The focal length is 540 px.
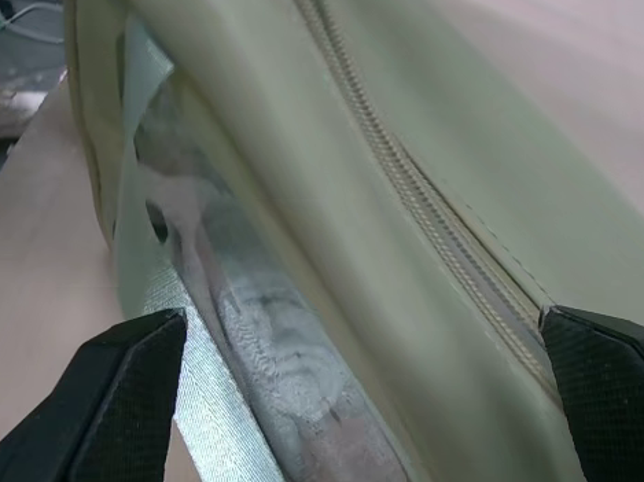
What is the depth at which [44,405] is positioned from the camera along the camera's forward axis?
0.066m

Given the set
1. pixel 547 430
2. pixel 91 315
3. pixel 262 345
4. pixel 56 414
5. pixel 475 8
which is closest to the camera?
pixel 56 414

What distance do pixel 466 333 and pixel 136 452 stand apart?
0.186 ft

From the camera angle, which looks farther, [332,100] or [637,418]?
[332,100]

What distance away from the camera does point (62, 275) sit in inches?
8.86

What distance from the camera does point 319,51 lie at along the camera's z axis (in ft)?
0.391

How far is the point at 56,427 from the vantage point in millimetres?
62

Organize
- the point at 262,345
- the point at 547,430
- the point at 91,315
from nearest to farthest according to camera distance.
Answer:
the point at 547,430 → the point at 262,345 → the point at 91,315

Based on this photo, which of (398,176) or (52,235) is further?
(52,235)

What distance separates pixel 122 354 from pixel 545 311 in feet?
0.225

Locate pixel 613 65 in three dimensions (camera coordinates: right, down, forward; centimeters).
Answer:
(22.6, -13.6, 42.8)

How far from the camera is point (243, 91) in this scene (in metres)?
0.101

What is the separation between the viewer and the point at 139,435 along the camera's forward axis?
7.4 centimetres

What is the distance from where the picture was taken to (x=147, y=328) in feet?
0.280

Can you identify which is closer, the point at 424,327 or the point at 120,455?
the point at 120,455

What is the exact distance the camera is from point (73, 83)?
146 millimetres

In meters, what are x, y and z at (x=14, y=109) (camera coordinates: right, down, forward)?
(-0.575, -0.247, 1.011)

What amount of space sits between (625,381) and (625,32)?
1.573 feet

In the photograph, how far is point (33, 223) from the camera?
23.5 centimetres

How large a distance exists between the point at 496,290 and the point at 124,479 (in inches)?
2.97

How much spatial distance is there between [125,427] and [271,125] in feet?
0.186

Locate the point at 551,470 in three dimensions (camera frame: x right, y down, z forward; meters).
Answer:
(0.040, 0.040, 0.092)

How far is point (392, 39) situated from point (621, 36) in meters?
0.401
